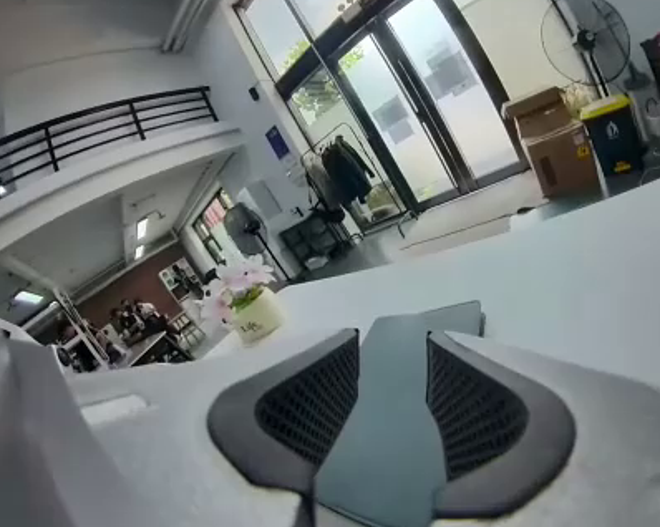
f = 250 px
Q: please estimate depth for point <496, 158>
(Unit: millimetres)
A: Around 2192mm.
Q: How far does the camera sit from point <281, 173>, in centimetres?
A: Estimated at 381.5cm.
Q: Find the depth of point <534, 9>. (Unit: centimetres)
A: Roughly 106.4cm from the viewpoint.
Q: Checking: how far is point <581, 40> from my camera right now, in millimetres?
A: Looks like 797mm.
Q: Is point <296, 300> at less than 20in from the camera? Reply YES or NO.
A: NO.
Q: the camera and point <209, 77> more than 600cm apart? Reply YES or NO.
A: NO.
